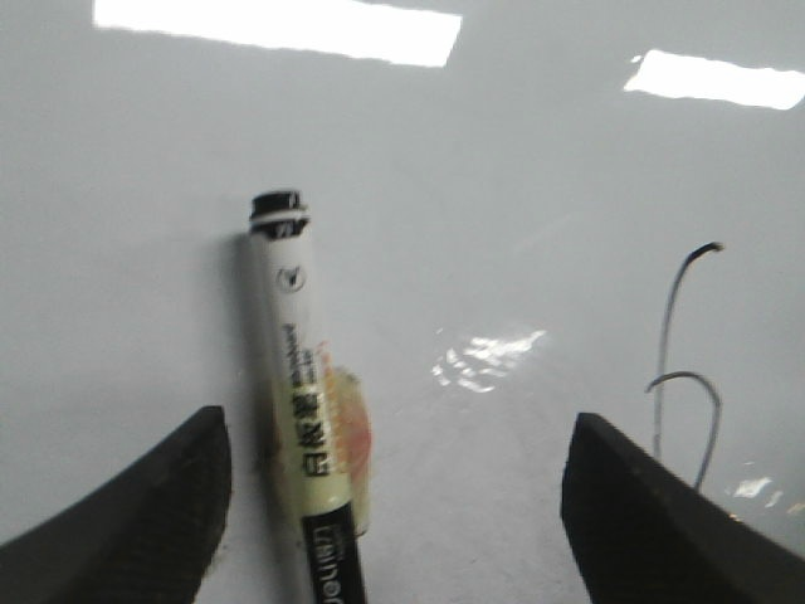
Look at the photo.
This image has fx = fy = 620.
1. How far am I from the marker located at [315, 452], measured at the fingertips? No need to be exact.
0.05 m.
